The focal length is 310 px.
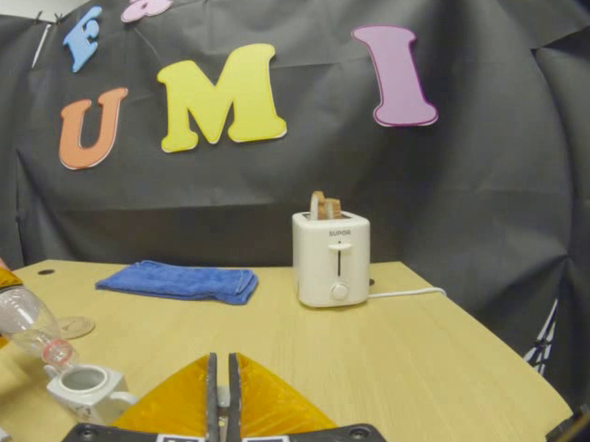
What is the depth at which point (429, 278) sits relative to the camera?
2.162 feet

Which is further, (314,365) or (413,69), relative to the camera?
(413,69)

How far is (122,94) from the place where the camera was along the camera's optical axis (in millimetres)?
766

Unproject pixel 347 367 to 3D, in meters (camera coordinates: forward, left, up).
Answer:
(0.302, -0.069, -0.188)

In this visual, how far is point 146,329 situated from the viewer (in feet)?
1.260

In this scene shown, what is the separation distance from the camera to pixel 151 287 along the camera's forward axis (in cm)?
53.5

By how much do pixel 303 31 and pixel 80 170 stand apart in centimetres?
84.8

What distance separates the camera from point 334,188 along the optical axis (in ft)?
2.206

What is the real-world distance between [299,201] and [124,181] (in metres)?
0.515

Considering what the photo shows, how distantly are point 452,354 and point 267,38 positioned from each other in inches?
34.21

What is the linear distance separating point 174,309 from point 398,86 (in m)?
0.694

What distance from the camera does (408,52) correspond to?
1.803ft

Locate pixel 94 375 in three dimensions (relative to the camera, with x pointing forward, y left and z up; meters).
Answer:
(0.174, 0.160, -0.151)

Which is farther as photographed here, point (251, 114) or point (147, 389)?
point (251, 114)

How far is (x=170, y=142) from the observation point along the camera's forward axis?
0.745m

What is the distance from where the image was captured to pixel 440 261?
644mm

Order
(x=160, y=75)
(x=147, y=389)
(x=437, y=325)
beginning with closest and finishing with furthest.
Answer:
(x=147, y=389), (x=437, y=325), (x=160, y=75)

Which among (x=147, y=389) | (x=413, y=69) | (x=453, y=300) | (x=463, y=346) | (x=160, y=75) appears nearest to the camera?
(x=147, y=389)

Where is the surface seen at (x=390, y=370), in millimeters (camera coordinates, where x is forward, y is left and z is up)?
(288, -120, -188)

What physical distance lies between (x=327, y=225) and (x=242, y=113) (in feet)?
1.402

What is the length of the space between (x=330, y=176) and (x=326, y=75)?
28.0 centimetres

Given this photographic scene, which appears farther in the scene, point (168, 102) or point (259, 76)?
point (168, 102)

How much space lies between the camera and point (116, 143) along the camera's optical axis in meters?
0.765
